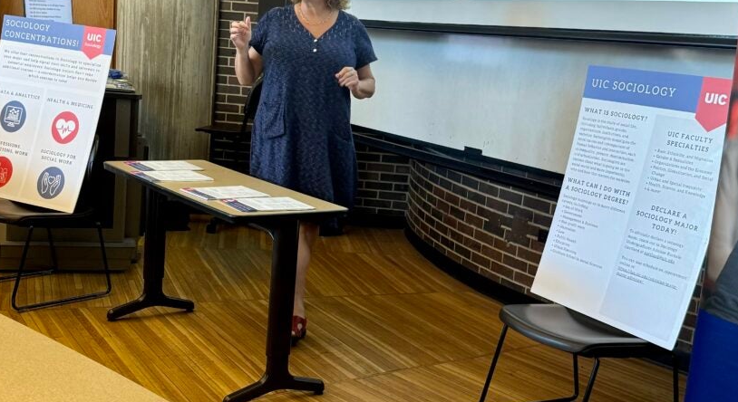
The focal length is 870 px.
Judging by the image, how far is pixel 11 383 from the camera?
146 centimetres

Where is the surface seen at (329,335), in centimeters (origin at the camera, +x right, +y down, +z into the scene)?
(-18, 61, 393)

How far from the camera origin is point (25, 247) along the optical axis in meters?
3.85

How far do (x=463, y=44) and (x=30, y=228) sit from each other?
2317 millimetres

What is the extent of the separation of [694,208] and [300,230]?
5.60 feet

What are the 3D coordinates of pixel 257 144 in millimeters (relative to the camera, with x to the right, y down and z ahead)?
(-490, -248, 3775)

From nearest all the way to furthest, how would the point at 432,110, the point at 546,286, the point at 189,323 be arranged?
1. the point at 546,286
2. the point at 189,323
3. the point at 432,110

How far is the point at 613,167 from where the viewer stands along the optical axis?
9.89 ft

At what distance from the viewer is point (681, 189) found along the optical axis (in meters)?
2.82

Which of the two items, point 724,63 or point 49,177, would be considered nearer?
point 724,63

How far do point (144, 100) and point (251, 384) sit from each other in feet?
10.0

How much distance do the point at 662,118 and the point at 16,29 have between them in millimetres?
2942

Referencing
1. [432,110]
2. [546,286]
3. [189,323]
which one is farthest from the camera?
[432,110]

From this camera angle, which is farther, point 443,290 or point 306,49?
point 443,290

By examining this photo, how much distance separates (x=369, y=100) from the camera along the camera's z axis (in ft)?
17.4

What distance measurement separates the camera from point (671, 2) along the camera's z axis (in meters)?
3.44

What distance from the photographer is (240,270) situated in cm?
485

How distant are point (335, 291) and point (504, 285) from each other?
0.89 m

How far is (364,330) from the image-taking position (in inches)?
159

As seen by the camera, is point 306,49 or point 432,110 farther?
point 432,110

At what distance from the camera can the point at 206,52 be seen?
19.2ft

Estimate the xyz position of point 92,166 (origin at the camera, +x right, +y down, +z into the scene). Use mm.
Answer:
(-1303, -164, 4024)

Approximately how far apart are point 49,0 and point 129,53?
1.06m
